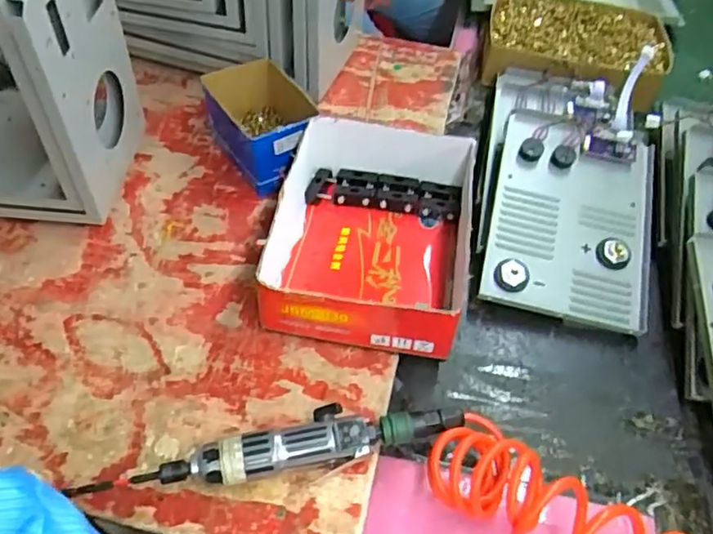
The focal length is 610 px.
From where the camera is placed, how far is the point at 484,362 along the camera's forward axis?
2.130 ft

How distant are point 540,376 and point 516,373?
0.027m

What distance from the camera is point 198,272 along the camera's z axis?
0.695 m

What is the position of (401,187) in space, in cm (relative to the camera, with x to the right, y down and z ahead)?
(5.6, -9.8, 75.3)

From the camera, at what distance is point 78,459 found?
1.811ft

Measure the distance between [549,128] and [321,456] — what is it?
1.654 ft

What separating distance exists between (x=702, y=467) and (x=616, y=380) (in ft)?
0.363

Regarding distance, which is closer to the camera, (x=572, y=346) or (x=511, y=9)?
(x=572, y=346)

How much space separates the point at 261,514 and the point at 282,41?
24.18 inches

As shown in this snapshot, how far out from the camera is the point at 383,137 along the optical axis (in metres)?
0.707

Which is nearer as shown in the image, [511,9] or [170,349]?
[170,349]

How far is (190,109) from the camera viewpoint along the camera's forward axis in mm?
889

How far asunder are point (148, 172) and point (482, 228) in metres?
0.432

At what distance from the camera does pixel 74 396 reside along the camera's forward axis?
1.938 ft

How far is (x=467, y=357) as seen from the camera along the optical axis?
2.139ft

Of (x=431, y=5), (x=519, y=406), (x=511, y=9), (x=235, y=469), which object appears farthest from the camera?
(x=431, y=5)

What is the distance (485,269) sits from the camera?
0.687 m

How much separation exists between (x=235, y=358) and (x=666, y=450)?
0.437 m

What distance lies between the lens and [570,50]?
94.8cm

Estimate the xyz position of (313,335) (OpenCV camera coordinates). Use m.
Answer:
(-0.044, 0.071, 0.627)

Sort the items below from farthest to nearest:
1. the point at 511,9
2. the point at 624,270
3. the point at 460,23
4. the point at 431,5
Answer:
the point at 431,5
the point at 460,23
the point at 511,9
the point at 624,270

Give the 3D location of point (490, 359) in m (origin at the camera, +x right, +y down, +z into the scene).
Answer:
(0.143, 0.099, 0.652)

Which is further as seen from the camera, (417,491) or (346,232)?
(346,232)
